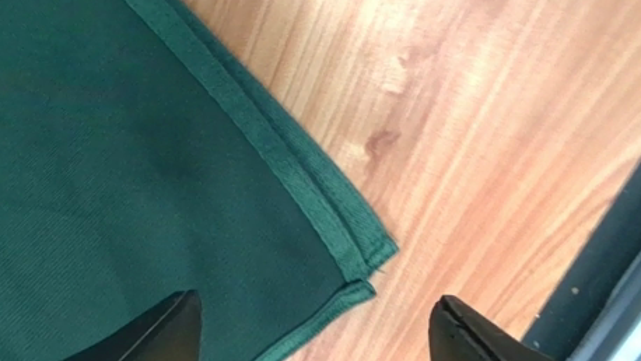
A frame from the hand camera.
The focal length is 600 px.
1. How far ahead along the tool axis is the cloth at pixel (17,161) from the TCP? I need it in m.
0.051 m.
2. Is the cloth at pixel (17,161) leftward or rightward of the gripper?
Left.
